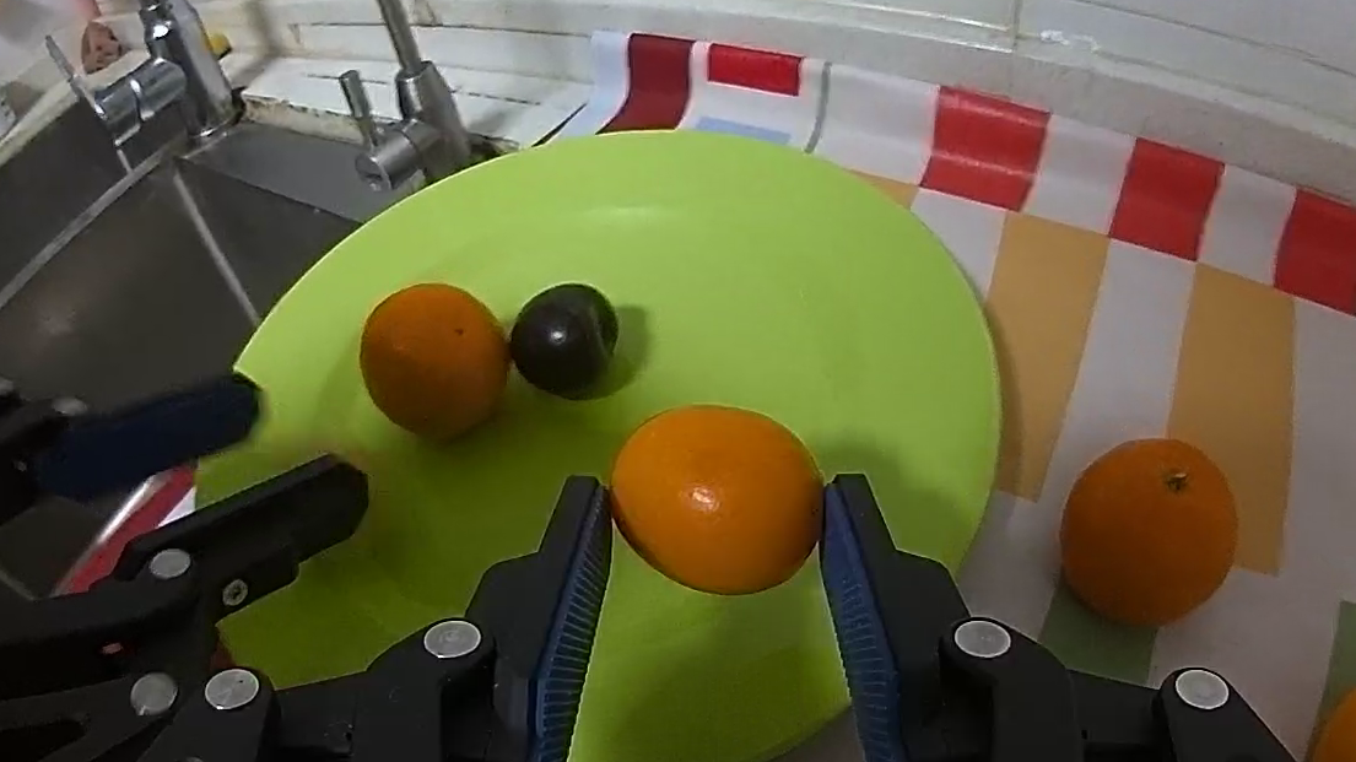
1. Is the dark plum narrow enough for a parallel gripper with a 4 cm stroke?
yep
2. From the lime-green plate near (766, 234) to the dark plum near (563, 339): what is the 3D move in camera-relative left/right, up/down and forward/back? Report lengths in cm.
left 5.4 cm, down 2.9 cm and back 4.0 cm
